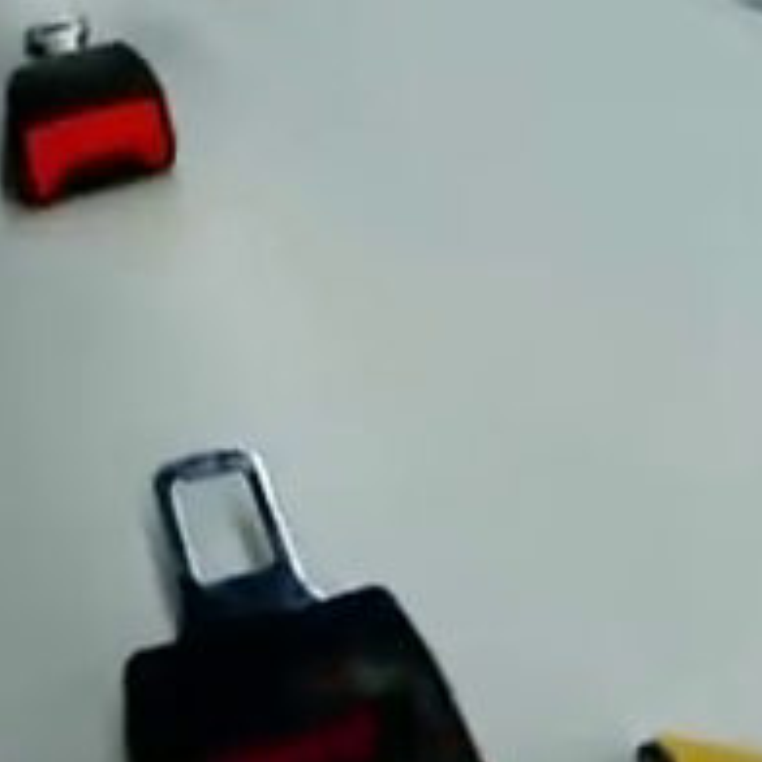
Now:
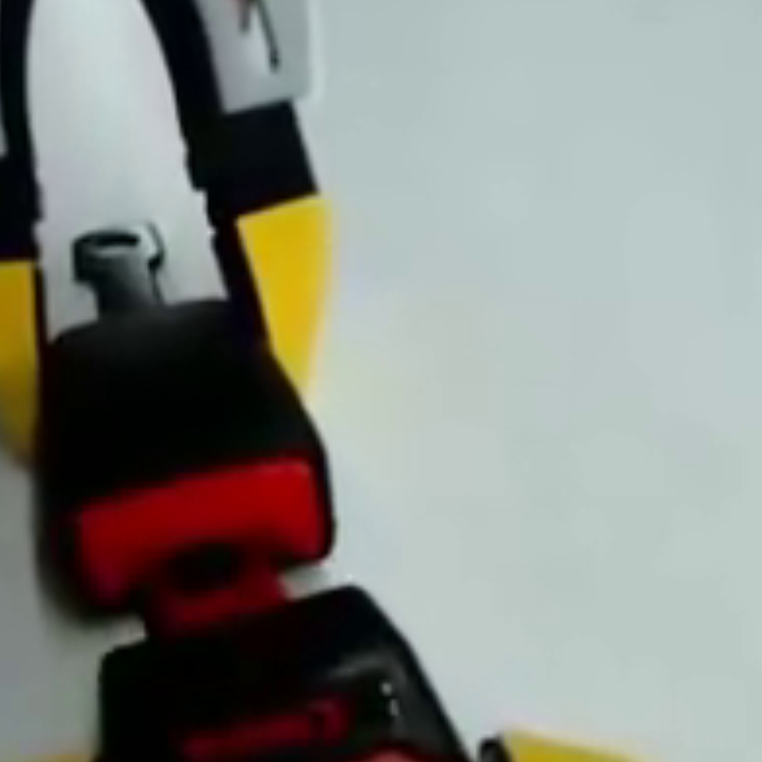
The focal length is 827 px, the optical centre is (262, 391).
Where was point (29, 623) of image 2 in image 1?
[4, 217]
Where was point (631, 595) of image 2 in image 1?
[386, 179]
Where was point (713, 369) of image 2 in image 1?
[478, 76]
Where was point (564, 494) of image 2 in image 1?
[349, 135]
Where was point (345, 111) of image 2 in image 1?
out of view
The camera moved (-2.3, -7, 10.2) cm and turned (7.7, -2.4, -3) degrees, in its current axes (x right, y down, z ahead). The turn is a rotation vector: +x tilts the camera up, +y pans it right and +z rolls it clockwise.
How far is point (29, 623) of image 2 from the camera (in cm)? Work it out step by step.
In image 1: (4, 217)
Lens distortion: too large to triangulate
Depth by eye ≈ 15.3 cm
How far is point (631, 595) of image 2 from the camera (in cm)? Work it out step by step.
In image 1: (386, 179)
Lens distortion: too large to triangulate
Depth by eye ≈ 15.0 cm
